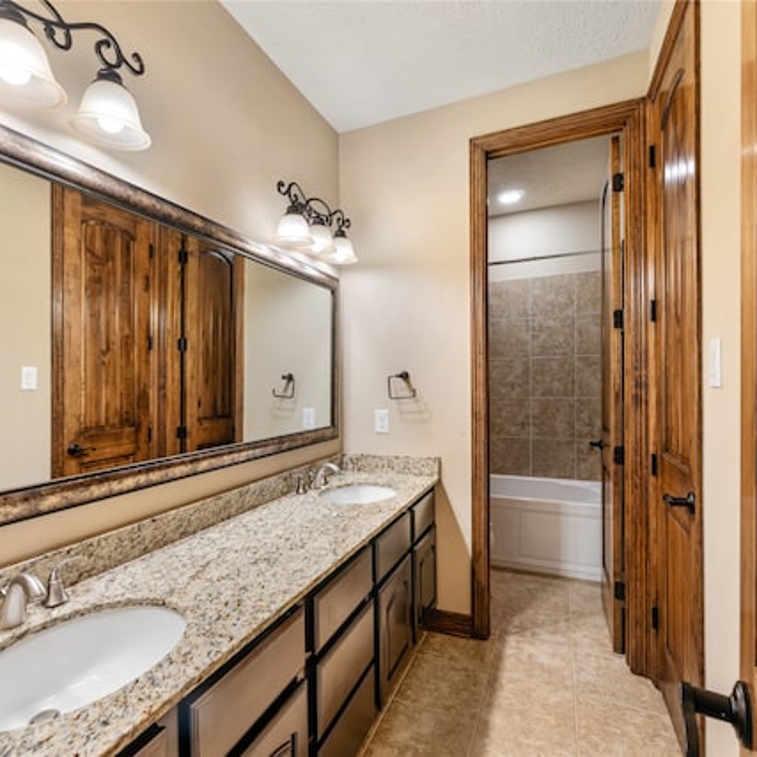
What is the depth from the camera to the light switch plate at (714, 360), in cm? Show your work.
Opposite edges: (713, 338), (714, 388)
Physical size across the view ≈ 12.5 cm
Size in pixels = √((714 − 713)² + (388 − 338)²) = 50 px
Focal length ≈ 470 px
Distance from the camera = focal length × physical size / size in pixels = 470 × 12.5 / 50 = 117.5 cm
